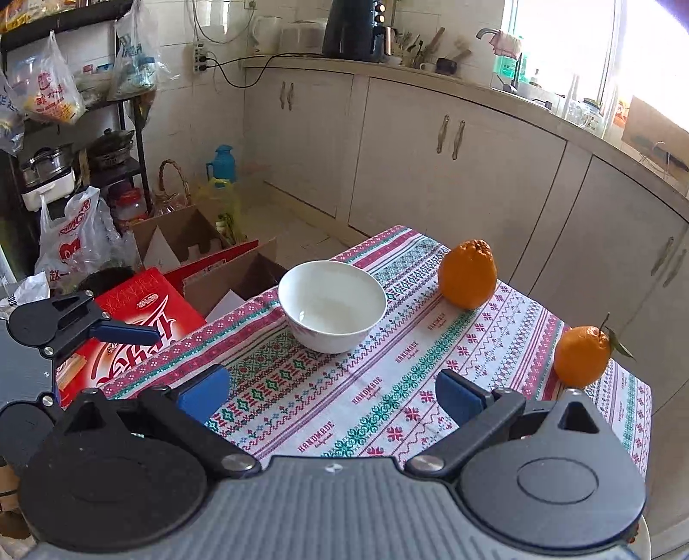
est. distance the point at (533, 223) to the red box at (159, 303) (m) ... 1.045
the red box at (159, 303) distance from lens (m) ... 0.540
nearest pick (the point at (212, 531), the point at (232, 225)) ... point at (212, 531)
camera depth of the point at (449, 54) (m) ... 1.113
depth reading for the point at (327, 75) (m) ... 1.114
